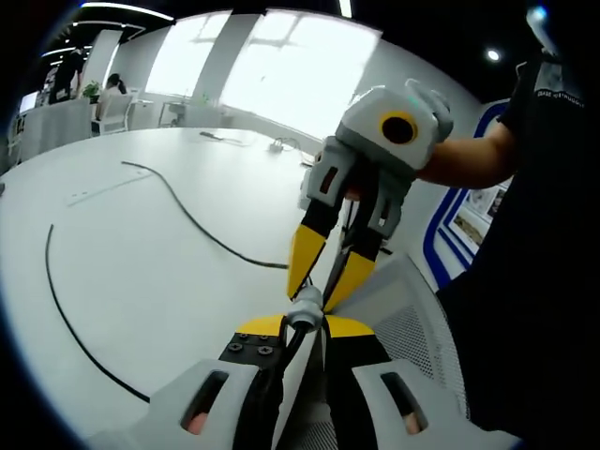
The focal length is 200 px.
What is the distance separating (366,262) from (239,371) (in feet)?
0.369

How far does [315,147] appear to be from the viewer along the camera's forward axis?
7.823 ft

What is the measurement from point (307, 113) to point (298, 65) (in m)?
0.766

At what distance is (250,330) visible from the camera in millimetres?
88

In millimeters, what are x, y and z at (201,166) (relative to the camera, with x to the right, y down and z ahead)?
(-378, -226, 639)

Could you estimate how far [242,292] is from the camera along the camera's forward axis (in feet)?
0.970

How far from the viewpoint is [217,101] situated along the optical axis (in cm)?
242.2

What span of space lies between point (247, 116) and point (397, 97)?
290.6 cm

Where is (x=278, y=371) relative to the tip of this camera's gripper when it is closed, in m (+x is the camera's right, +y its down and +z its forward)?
(-0.013, -0.002, -0.053)

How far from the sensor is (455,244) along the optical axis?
4.762 ft

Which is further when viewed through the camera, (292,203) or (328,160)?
(292,203)

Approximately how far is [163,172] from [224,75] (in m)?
2.906

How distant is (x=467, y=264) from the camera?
123.4 centimetres

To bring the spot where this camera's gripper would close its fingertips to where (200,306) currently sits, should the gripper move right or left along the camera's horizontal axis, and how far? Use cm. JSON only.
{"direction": "left", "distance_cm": 15.0}

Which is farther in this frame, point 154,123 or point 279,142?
point 154,123

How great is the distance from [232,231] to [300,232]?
317 millimetres

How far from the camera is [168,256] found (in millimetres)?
277

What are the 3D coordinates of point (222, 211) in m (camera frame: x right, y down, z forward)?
(-0.200, -0.040, 0.461)

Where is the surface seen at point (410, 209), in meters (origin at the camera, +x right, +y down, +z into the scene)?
(1.263, -0.214, 2.107)

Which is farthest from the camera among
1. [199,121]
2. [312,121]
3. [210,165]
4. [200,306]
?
[312,121]

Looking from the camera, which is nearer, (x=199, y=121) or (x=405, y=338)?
(x=405, y=338)

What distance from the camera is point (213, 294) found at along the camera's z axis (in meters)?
0.265

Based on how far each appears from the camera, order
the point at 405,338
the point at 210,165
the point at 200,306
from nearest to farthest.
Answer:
the point at 405,338 < the point at 200,306 < the point at 210,165

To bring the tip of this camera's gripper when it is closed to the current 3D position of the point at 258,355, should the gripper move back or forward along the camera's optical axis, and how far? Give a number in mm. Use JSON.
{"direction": "back", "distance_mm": 47}

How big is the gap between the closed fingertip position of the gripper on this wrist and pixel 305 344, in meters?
0.182

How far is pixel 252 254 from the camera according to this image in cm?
38.2

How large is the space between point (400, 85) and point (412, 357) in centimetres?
259.4
